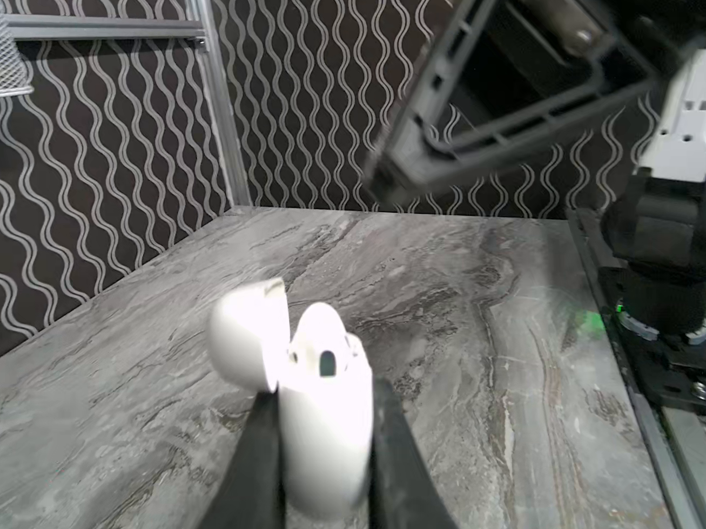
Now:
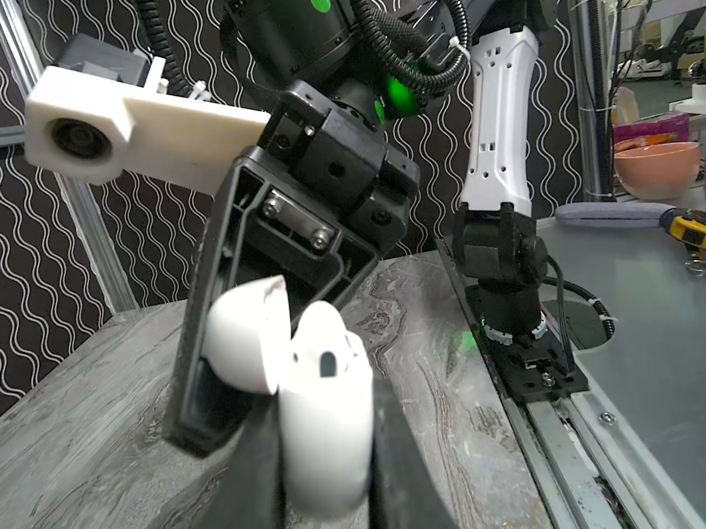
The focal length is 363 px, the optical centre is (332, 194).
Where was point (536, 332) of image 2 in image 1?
[692, 337]
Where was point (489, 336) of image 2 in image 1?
[625, 324]
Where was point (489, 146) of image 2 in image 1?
[699, 105]
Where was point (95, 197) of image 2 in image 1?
[230, 99]
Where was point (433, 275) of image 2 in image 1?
[558, 245]
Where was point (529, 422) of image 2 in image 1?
[662, 426]
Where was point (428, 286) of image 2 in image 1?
[550, 254]
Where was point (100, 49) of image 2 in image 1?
moved
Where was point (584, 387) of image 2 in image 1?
out of view
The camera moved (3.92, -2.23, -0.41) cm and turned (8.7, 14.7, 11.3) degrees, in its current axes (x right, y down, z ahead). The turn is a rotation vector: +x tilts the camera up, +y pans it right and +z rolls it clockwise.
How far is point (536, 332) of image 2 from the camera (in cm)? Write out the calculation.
In image 1: (692, 337)
Lens distortion: small, but non-square pixels can throw off triangulation
Estimated depth ≈ 40.3 cm
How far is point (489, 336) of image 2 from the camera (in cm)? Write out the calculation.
In image 1: (625, 324)
Lens distortion: small, but non-square pixels can throw off triangulation
Estimated depth ≈ 42.6 cm
